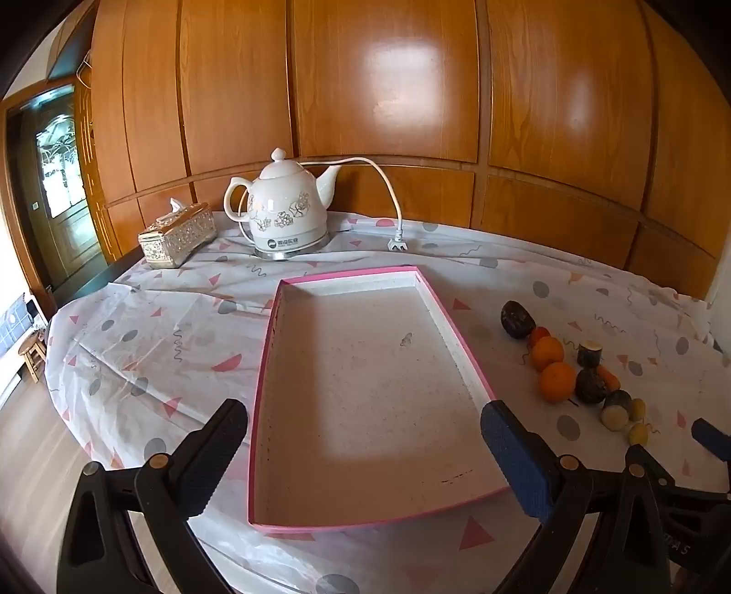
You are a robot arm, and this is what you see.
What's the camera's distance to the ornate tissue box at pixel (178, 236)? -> It's 49.3 centimetres away.
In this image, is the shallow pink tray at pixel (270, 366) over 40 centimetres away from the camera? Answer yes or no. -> No.
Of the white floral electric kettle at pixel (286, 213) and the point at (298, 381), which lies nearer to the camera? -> That's the point at (298, 381).
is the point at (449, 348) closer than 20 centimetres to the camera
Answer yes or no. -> No.
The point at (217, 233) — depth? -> Depth: 61.5 centimetres.
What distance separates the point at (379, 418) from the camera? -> Roughly 22.4 centimetres from the viewpoint.
